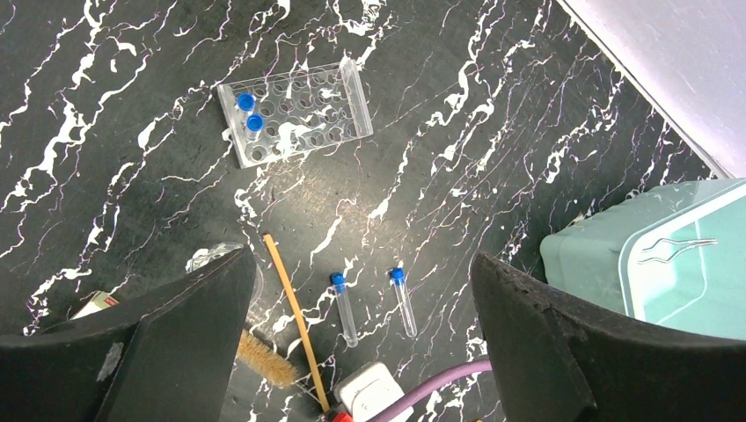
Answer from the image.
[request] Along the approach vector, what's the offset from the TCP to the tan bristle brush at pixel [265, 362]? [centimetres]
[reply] 5.1 centimetres
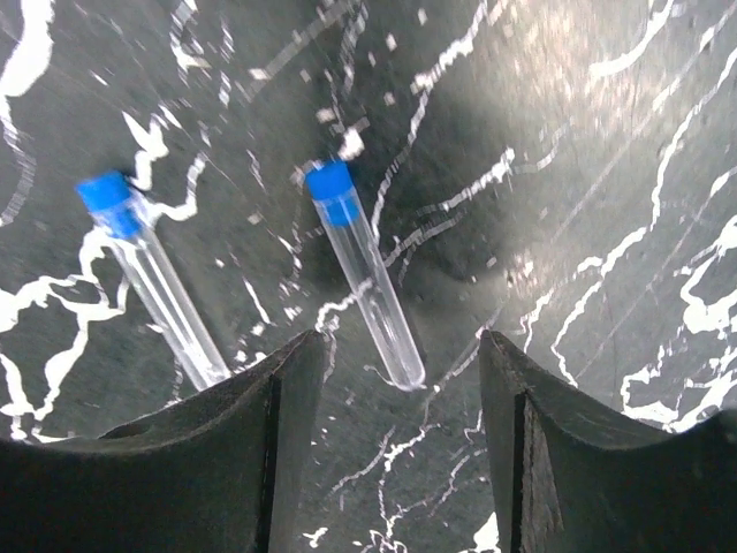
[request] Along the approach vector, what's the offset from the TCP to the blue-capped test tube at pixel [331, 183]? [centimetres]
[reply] 3.3 centimetres
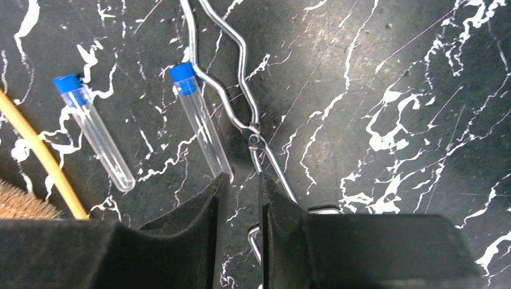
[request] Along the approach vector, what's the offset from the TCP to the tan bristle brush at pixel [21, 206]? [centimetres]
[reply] 0.9 centimetres
